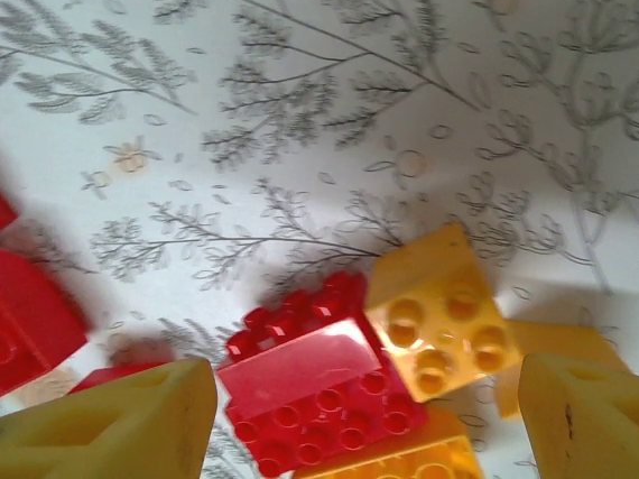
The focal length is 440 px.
**Question:** Quick question, how long is the orange-yellow brick near (x=432, y=311)?
[a] 2 inches
[b] 1 inch
**Answer:** [a]

**Question:** So how far is the orange-yellow brick near (x=432, y=311) from the orange-yellow lego near (x=568, y=341)?
[a] 2 inches
[b] 6 inches
[c] 4 inches
[d] 10 inches
**Answer:** [a]

**Question:** Guess how far the orange-yellow lego near (x=568, y=341) is from the lens.
[a] 12 inches
[b] 6 inches
[c] 3 inches
[d] 1 inch
**Answer:** [b]

**Question:** Check whether the width of the orange-yellow brick near (x=432, y=311) is under 0.5 inches.
[a] No
[b] Yes
**Answer:** [a]

